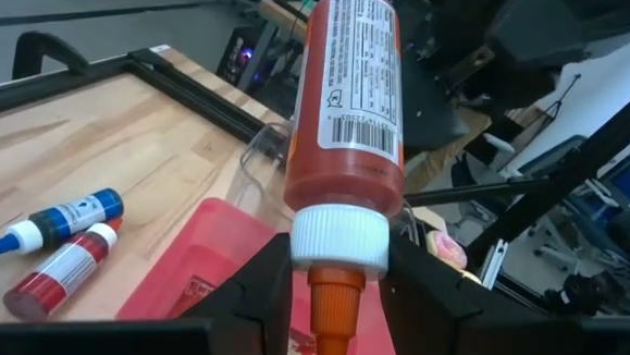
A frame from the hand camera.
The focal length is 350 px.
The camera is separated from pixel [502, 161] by 278 cm.
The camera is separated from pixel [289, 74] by 301 cm.
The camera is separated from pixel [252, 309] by 6 cm.
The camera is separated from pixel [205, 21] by 400 cm.
